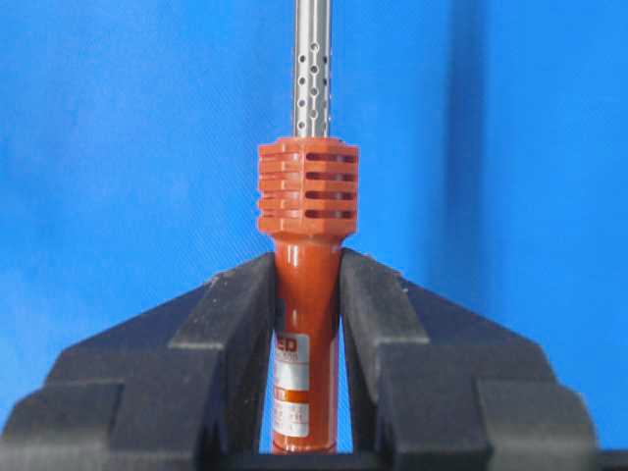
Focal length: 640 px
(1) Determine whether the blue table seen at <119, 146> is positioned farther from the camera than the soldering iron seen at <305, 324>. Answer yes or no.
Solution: yes
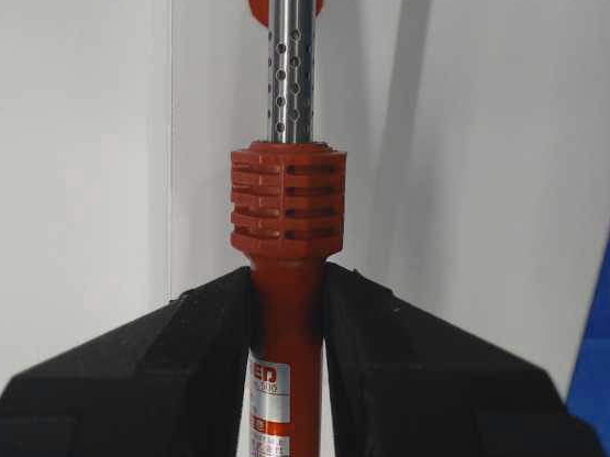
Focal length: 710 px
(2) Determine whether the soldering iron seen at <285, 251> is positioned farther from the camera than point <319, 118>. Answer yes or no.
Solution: no
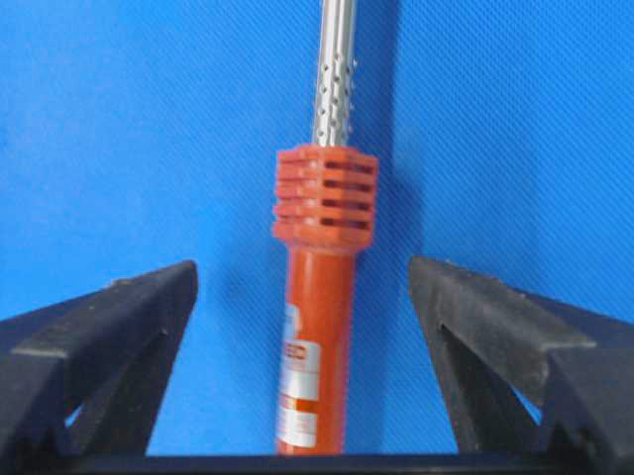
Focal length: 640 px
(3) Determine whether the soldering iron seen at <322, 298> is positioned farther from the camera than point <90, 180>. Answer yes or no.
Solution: no
